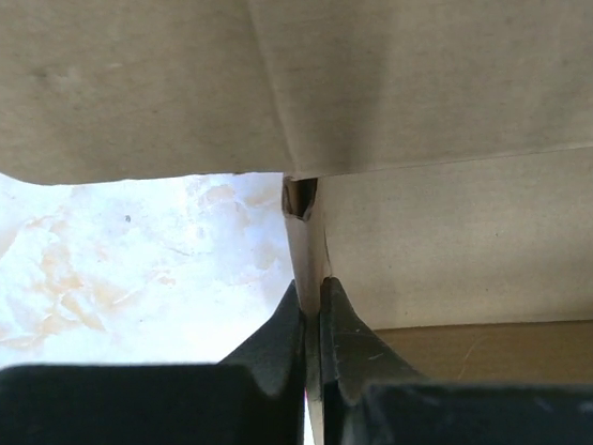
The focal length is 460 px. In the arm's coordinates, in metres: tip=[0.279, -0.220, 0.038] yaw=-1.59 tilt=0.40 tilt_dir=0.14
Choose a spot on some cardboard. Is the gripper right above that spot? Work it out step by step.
Cardboard: pixel (279, 65)
Where the gripper would land: (320, 259)
Offset right in the image ~ -0.005 m
Offset up in the image ~ 0.072 m
Image right, in the arm's axes = (cos(yaw), sin(yaw)) = (cos(-1.59), sin(-1.59)) = (-0.019, -1.000)
Image up, in the arm's axes = (-sin(yaw), cos(yaw)) = (1.000, -0.019)
Move = offset right * image right + offset up * image up = -0.005 * (-0.019, -1.000) + 0.072 * (1.000, -0.019) = (0.072, 0.004) m
New position = tip + move = (0.279, -0.220) + (0.072, 0.004) = (0.351, -0.216) m
Length of the move = sqrt(0.072**2 + 0.004**2) = 0.072 m
Lined up (within 0.02 m)? 0.072 >= 0.02, so no
